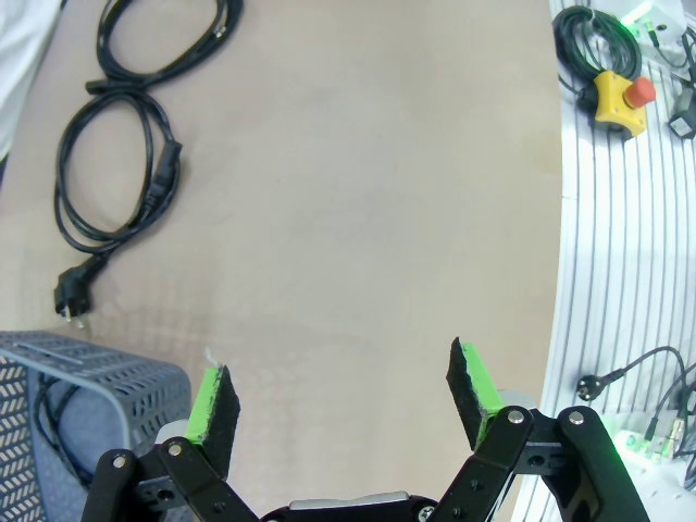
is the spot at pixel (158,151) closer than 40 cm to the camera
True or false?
True.

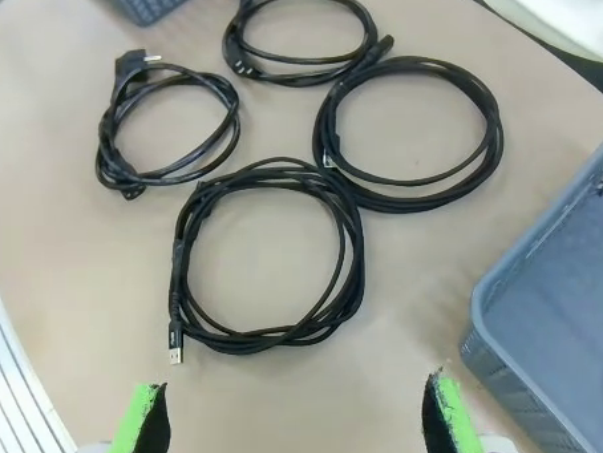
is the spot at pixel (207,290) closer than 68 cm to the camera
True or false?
True.

